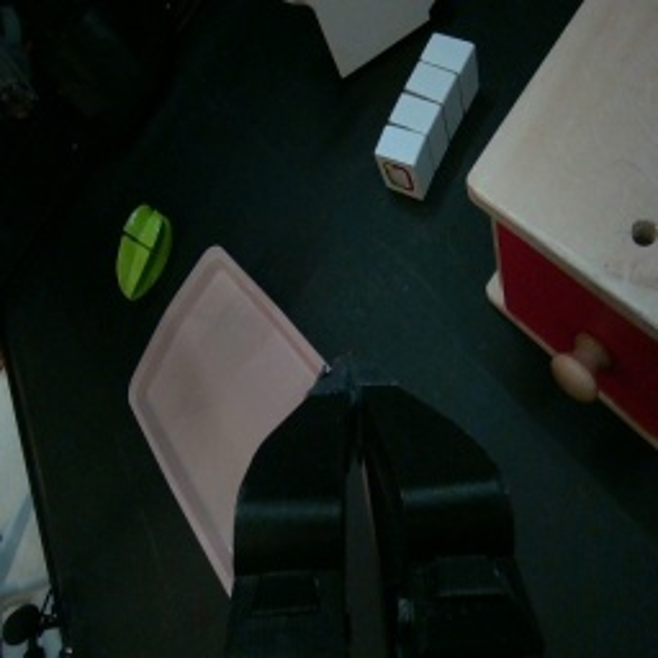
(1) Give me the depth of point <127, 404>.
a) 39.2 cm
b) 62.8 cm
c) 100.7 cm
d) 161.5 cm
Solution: a
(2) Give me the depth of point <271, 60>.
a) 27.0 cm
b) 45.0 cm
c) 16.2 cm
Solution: b
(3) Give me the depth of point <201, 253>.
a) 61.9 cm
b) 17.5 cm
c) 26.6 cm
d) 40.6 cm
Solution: d
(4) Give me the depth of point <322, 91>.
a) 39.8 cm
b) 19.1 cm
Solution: a
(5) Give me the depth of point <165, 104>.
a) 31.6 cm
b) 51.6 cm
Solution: b
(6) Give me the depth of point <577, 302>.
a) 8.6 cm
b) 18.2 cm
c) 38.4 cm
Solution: b
